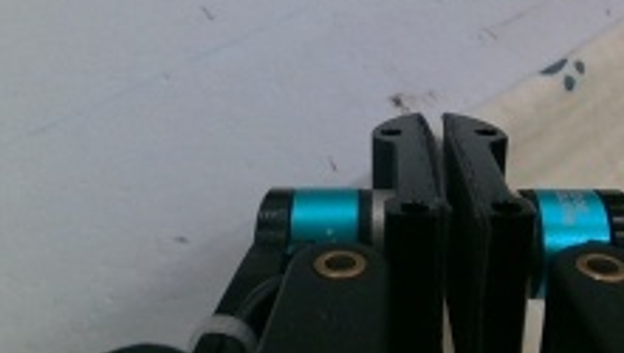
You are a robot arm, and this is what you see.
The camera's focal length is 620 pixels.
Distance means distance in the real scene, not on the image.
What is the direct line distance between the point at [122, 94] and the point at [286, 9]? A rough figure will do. ~0.05 m
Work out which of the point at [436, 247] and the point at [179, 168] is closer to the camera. The point at [436, 247]
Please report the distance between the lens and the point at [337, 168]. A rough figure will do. ~0.15 m
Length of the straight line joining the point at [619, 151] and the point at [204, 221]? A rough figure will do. ~0.11 m
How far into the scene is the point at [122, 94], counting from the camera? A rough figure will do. ~0.15 m
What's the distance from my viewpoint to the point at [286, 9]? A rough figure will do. ~0.17 m
